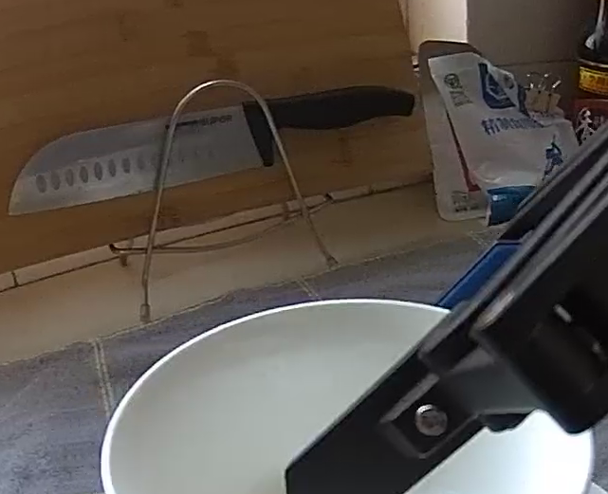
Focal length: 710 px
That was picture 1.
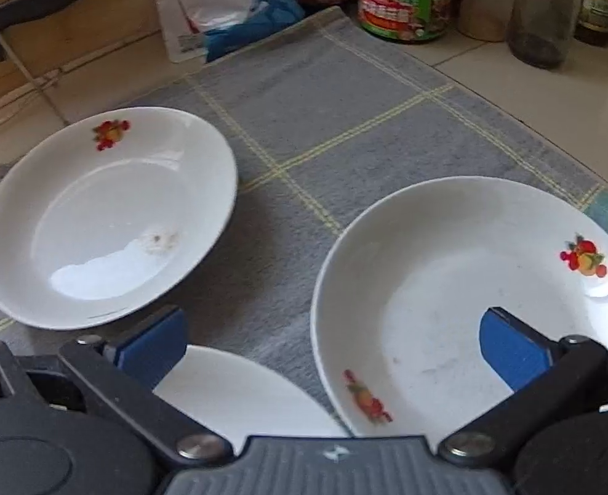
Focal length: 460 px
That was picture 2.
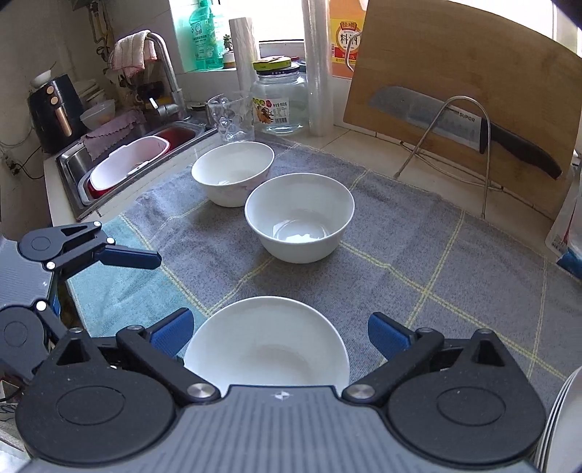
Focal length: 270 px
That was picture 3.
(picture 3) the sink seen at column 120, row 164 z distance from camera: 58.7 centimetres
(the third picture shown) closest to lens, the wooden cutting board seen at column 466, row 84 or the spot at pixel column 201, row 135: the wooden cutting board seen at column 466, row 84
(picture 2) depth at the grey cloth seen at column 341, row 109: 34.5 centimetres
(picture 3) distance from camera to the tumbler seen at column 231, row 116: 40.8 centimetres
